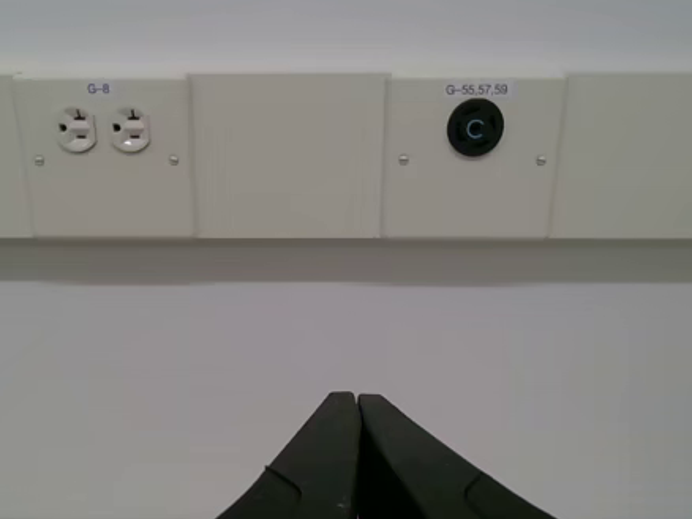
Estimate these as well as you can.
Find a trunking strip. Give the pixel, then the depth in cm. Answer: (291, 155), 43.3 cm
